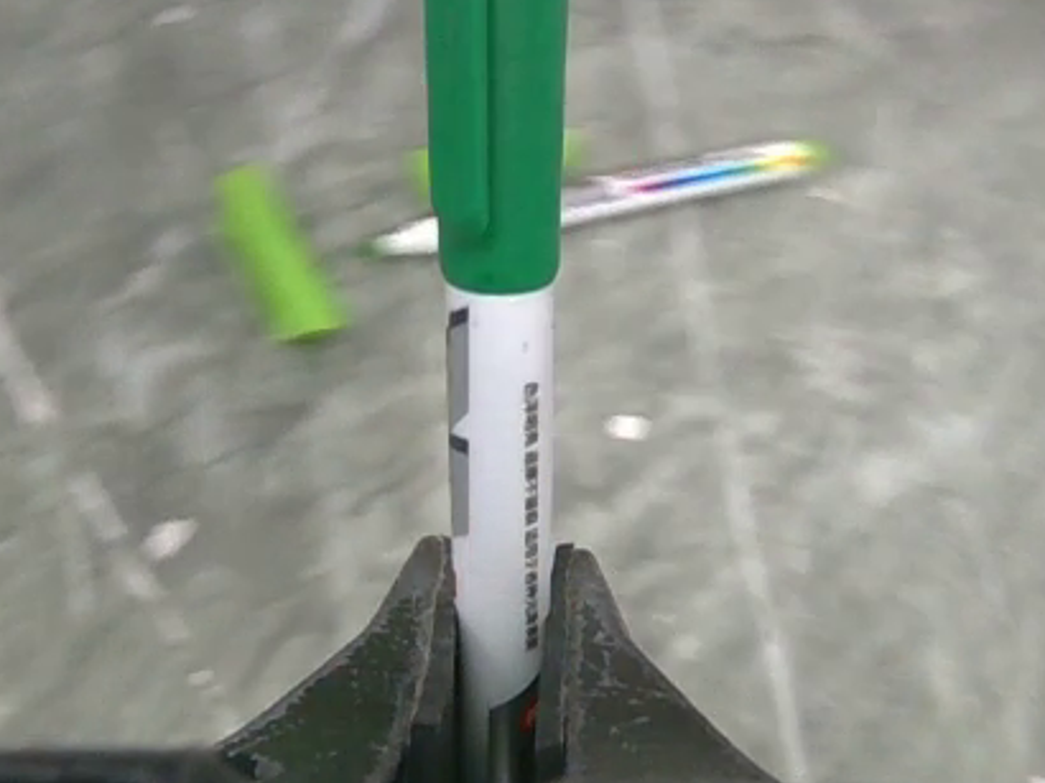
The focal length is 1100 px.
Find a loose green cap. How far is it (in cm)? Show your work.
Location: (279, 253)
Edge pixels: (232, 171), (314, 341)
Span in pixels = sqrt((314 - 232)^2 + (341 - 171)^2) = 189 px
Actual span ≈ 4.3 cm
Depth = focal length * actual span / span in pixels = 1100 * 4.3 / 189 = 25.0 cm
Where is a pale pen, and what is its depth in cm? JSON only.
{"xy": [503, 434], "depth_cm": 10.3}
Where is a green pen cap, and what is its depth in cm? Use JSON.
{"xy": [498, 49], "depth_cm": 8.7}
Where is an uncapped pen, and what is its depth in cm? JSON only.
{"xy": [615, 195], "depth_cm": 28.9}
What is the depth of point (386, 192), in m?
0.267
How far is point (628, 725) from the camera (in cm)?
8.4
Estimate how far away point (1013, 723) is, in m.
0.308
